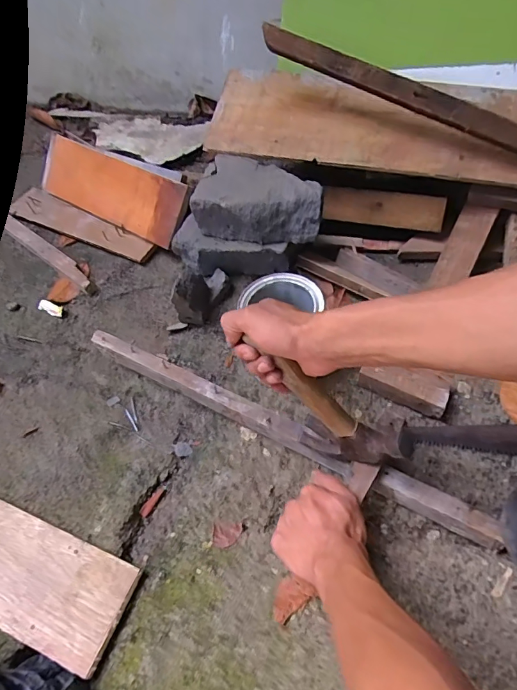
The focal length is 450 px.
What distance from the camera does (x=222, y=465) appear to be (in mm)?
591

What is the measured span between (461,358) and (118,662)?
0.471 m

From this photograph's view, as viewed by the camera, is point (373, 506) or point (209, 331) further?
point (209, 331)

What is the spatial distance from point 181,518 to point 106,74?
100.7 cm

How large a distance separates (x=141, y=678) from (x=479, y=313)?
48.6 cm

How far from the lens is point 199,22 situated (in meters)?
0.935

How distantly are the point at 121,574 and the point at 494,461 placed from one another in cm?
47.5

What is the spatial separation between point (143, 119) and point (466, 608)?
1094mm

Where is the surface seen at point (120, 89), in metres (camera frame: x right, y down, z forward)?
(-0.325, -0.603, 1.061)

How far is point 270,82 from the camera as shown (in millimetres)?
739

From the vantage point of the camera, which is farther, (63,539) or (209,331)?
(209,331)

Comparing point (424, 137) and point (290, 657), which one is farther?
point (424, 137)

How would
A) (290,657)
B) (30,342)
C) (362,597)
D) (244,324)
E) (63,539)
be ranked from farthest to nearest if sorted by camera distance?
(30,342)
(63,539)
(290,657)
(244,324)
(362,597)

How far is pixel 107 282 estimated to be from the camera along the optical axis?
2.590 feet

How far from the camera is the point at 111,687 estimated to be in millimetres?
467

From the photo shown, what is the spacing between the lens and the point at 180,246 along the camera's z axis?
745 mm

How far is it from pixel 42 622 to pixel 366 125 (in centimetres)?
78.0

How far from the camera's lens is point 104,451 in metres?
0.625

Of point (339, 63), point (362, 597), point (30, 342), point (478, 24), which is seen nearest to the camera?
point (362, 597)

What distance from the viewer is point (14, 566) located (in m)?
0.525

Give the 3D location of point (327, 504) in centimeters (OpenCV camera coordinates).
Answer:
(7.1, 16.4, 46.3)

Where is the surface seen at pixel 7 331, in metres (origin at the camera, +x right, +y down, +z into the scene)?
(-0.416, -0.023, 0.745)

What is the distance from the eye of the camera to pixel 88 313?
75.6 cm
